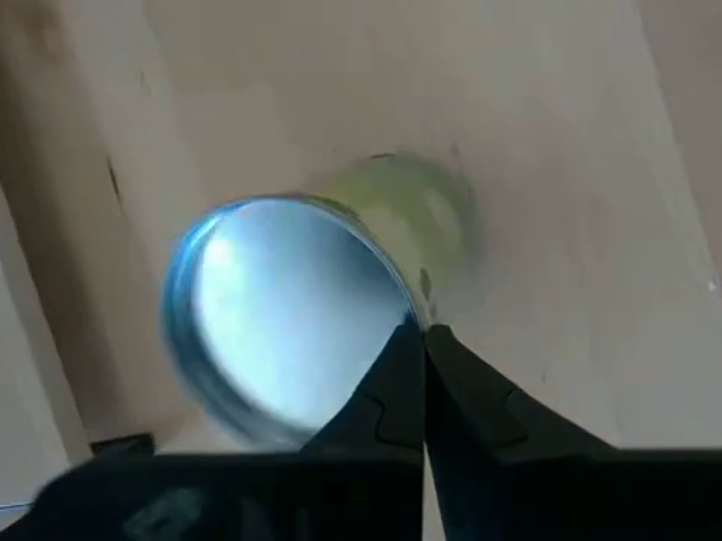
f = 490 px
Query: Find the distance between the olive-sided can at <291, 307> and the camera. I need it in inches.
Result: It's about 4.9 inches away.
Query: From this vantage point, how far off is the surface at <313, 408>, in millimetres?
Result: 129 millimetres.
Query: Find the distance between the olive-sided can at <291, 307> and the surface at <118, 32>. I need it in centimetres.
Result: It comes to 19.4 centimetres.
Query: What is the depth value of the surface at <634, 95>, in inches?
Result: Close to 6.5 inches.
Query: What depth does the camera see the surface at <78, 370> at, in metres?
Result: The camera is 0.277 metres from the surface at <78, 370>.
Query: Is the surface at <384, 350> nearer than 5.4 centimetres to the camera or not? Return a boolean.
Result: False
